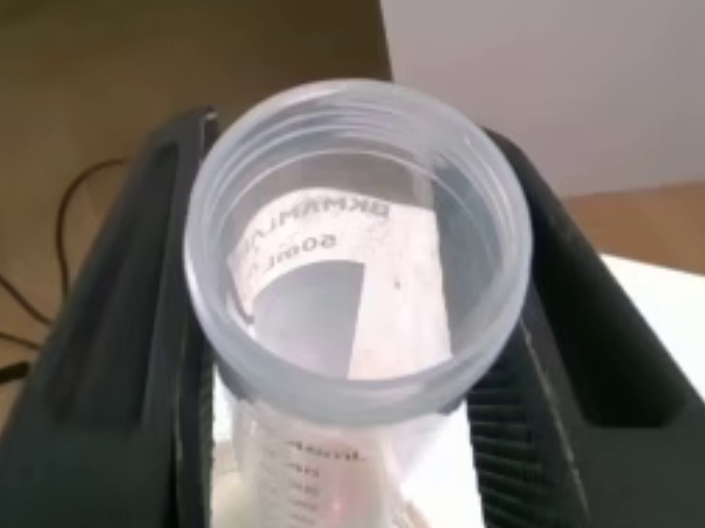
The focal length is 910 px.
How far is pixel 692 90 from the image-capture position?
1100mm

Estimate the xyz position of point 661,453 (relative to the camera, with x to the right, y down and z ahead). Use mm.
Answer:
(26, 16, 82)

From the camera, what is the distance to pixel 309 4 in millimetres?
1688

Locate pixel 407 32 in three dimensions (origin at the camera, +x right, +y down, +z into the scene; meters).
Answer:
(0.060, -0.263, 1.018)

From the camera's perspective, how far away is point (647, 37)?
3.395 ft

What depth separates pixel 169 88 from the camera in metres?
1.596

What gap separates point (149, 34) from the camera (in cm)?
170.2

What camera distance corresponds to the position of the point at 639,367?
88 mm

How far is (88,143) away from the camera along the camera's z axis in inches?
60.53

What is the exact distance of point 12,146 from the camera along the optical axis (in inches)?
61.57

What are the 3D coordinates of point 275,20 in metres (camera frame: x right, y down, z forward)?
(-0.146, -0.458, 1.666)

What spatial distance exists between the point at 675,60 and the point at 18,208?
1.023 meters

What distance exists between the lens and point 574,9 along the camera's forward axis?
100.5 centimetres
